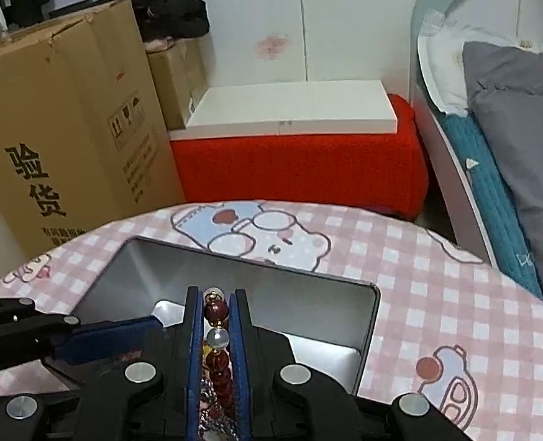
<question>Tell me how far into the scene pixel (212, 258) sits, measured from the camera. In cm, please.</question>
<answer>I'd estimate 19.9 cm.</answer>
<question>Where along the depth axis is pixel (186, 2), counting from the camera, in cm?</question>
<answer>Depth: 97.1 cm.</answer>
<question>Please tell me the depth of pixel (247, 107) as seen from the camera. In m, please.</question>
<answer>1.174 m, roughly.</answer>
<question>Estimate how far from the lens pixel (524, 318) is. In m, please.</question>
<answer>I'd estimate 0.218 m.</answer>
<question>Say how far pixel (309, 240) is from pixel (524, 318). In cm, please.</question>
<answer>roughly 17.2 cm</answer>
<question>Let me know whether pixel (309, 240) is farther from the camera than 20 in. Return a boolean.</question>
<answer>False</answer>
